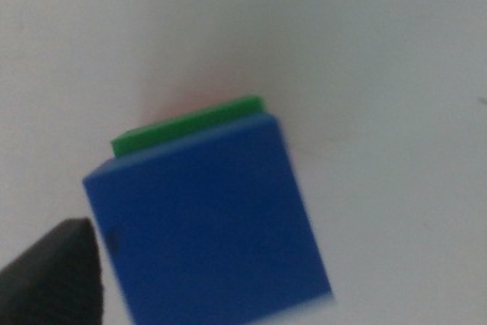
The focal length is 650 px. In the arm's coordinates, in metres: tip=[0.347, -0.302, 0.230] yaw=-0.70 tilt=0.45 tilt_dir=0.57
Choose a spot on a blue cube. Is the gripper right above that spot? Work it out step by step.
Blue cube: at (207, 232)
Where the gripper would land: (266, 206)
Offset right in the picture ≈ -0.018 m
Offset up in the picture ≈ -0.007 m
Picture right, in the arm's axes = (cos(yaw), sin(yaw)) = (cos(-0.70), sin(-0.70)) = (0.765, -0.644)
Picture up, in the arm's axes = (-sin(yaw), cos(yaw)) = (0.644, 0.765)
Move = offset right · picture right + offset up · picture up = -0.018 · (0.765, -0.644) + (-0.007) · (0.644, 0.765) = (-0.018, 0.006) m
Target = tip + move = (0.347, -0.302) + (-0.018, 0.006) = (0.329, -0.296) m
Length of the move = √((-0.018)² + 0.006²) = 0.019 m
Lined up (within 0.02 m)? 0.019 < 0.02, so yes
